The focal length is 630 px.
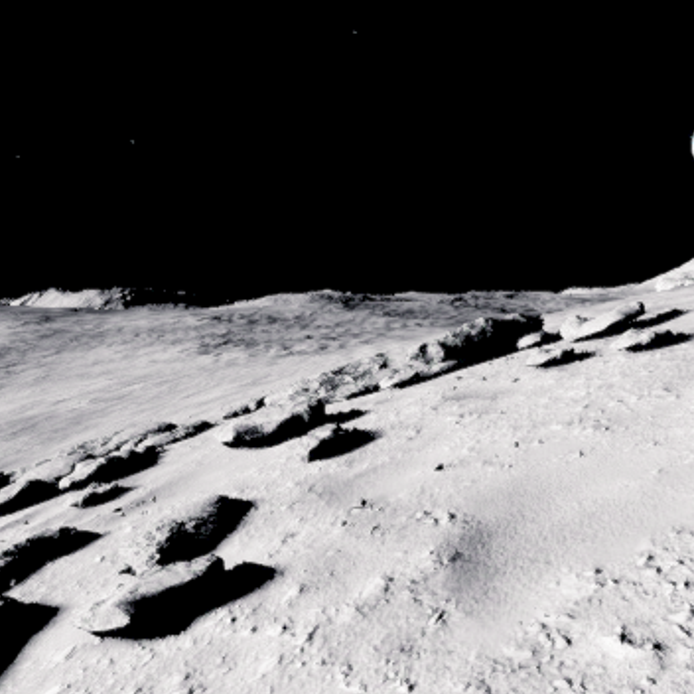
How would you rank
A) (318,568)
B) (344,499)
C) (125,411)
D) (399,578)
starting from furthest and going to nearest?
(125,411) > (344,499) > (318,568) > (399,578)

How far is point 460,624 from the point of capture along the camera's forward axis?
2.28 meters

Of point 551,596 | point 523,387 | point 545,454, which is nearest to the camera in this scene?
point 551,596

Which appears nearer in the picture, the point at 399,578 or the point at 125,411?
the point at 399,578

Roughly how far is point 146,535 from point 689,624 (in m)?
3.31

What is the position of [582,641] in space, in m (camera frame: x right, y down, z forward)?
(0.71, 0.89, 1.97)

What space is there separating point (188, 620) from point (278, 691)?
974 mm

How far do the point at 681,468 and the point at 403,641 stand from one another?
61.6 inches

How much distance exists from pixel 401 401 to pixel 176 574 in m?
4.18

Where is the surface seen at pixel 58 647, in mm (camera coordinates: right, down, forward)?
(-1449, 1503, 3214)

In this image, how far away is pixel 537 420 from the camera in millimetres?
4477

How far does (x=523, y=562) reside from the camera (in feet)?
8.39

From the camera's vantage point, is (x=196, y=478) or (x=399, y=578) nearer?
(x=399, y=578)

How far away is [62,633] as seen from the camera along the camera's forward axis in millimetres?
3379

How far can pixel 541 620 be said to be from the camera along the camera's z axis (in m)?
2.14

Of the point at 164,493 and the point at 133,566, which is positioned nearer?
the point at 133,566

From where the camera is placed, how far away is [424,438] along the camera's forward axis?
502 cm

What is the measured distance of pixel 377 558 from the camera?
120 inches

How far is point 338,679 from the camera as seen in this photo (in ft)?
7.17

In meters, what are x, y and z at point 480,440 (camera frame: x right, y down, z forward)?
(0.93, 0.65, 4.46)

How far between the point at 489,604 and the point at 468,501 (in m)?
1.07

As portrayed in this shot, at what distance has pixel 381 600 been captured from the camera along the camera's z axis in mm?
2634

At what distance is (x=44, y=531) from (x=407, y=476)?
3111 mm
